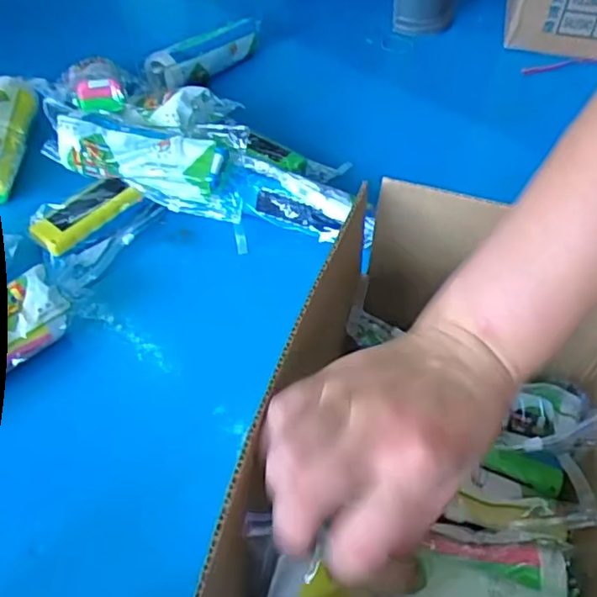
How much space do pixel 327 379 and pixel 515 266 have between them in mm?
100

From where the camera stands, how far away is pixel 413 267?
415 mm

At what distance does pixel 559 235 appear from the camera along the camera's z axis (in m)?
0.272

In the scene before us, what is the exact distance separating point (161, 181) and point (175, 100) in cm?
8.7

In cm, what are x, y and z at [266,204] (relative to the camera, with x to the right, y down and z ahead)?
(-3.1, -9.1, 59.7)

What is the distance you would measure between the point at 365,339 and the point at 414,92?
1.604 feet

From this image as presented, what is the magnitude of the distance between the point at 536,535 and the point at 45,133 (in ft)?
1.851

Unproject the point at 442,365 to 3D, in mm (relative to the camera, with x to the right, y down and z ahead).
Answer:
(64, 30, 271)

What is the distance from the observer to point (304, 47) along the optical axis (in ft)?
2.823

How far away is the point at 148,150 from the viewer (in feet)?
1.861

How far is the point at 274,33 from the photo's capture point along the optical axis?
85.7cm

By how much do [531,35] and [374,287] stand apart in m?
0.593

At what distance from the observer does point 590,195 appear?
0.269m

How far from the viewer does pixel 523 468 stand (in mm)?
405

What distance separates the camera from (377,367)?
27.2cm

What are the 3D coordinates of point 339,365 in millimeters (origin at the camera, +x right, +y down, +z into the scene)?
(19, 30, 278)

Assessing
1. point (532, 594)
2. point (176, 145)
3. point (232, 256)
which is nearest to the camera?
point (532, 594)

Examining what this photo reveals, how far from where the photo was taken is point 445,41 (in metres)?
0.879

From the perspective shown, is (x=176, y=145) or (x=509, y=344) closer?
(x=509, y=344)

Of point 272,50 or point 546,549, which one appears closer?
point 546,549

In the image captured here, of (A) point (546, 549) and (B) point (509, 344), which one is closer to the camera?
(B) point (509, 344)

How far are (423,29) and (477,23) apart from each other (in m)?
0.105

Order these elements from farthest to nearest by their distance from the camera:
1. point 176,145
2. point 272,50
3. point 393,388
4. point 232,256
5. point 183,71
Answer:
1. point 272,50
2. point 183,71
3. point 232,256
4. point 176,145
5. point 393,388
